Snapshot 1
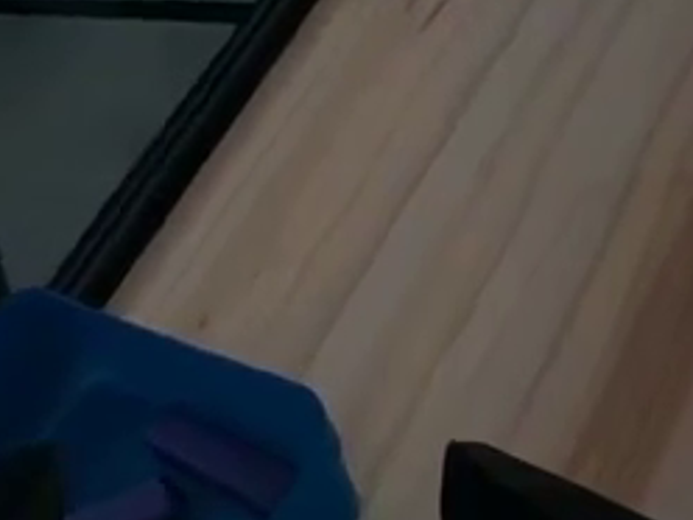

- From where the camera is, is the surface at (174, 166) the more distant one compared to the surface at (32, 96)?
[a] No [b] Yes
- [a] No
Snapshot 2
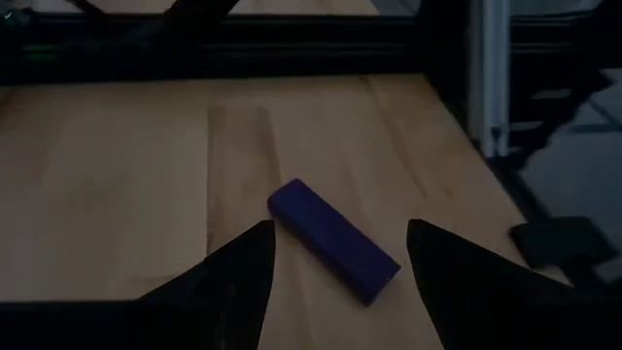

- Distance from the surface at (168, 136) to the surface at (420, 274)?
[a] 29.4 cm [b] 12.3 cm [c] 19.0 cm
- [c] 19.0 cm
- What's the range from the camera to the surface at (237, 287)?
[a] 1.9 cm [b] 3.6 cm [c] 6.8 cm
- [c] 6.8 cm
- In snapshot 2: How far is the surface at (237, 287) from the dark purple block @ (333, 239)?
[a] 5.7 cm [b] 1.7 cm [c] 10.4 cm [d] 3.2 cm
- [c] 10.4 cm
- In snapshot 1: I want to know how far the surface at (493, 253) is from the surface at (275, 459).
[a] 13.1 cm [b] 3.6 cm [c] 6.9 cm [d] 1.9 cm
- [a] 13.1 cm
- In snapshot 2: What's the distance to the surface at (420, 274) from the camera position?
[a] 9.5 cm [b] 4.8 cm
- [a] 9.5 cm
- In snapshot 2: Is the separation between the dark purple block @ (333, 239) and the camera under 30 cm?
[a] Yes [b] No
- [a] Yes
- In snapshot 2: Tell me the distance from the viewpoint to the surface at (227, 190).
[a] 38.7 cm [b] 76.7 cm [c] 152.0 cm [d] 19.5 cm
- [d] 19.5 cm
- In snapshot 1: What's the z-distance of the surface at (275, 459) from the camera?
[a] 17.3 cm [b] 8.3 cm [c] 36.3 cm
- [c] 36.3 cm
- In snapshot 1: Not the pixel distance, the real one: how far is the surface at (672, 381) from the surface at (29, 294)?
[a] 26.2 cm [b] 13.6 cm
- [a] 26.2 cm
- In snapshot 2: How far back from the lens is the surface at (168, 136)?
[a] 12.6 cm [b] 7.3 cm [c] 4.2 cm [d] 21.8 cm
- [d] 21.8 cm
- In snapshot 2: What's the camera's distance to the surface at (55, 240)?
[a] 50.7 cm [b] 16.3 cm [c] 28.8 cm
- [b] 16.3 cm
